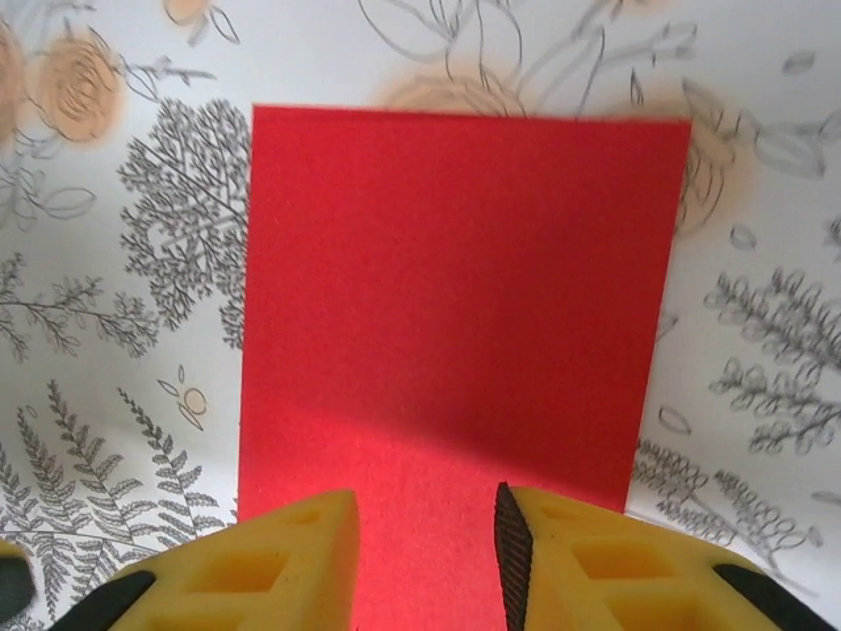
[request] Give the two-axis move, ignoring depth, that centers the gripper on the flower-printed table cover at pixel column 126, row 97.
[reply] Correction is 7.8 centimetres to the left and 6.7 centimetres up.
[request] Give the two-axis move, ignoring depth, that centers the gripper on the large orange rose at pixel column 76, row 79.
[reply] Correction is 9.5 centimetres to the left and 7.1 centimetres up.
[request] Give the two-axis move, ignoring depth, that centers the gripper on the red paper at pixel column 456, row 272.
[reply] Correction is 0.6 centimetres to the right and 3.3 centimetres up.
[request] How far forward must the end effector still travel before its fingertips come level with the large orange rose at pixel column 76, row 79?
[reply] Around 8.3 centimetres to go.
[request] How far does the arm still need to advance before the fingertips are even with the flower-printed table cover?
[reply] 7.5 centimetres more.
